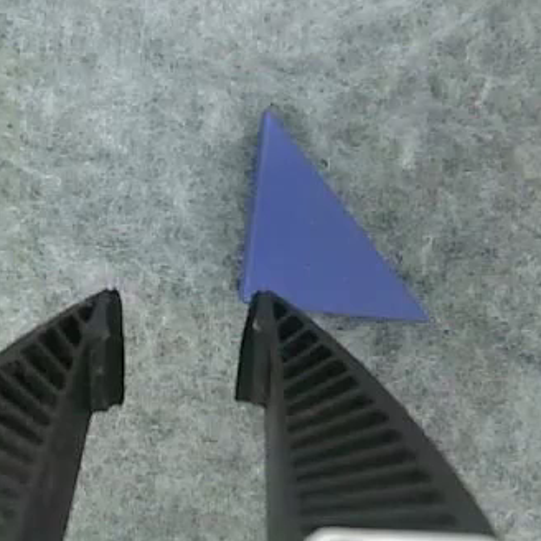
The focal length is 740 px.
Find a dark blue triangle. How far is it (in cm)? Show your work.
Location: (309, 254)
Edges: (240, 296), (349, 212)
Size in pixels = sqrt((349 - 240)**2 + (296 - 212)**2) = 138 px
Physical size ~ 3.4 cm
Depth = focal length * physical size / size in pixels = 740 * 3.4 / 138 = 18.2 cm
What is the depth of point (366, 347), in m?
0.191
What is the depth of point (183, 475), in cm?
18.9
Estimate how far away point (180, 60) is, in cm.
18.5
